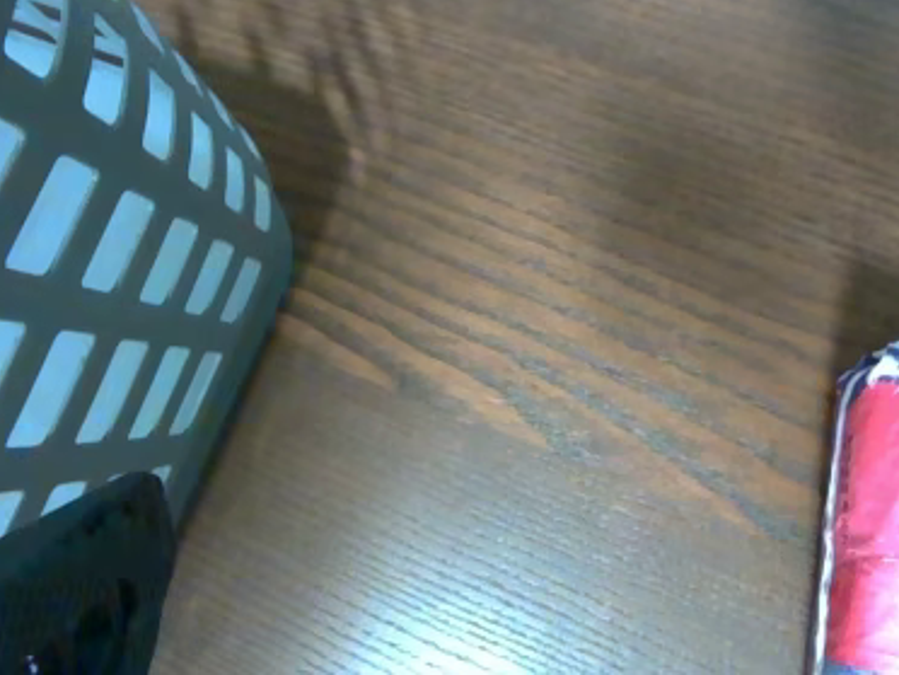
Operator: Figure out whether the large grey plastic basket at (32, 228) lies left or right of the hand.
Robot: Left.
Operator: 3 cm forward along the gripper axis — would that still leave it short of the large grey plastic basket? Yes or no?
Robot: Yes.
